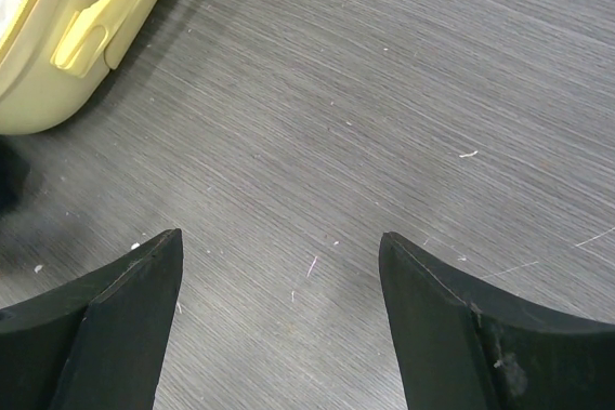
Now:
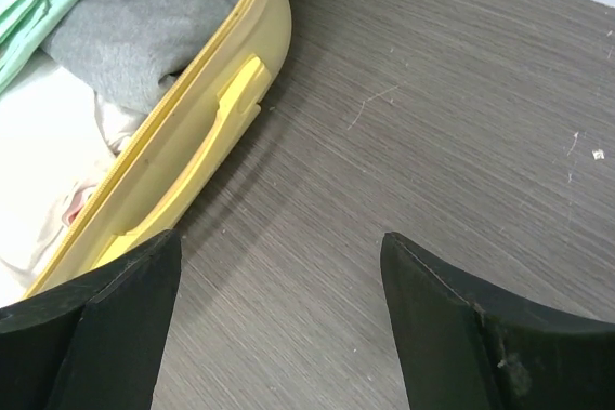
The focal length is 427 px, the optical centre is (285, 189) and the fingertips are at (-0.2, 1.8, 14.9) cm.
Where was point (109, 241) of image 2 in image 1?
[73, 19]
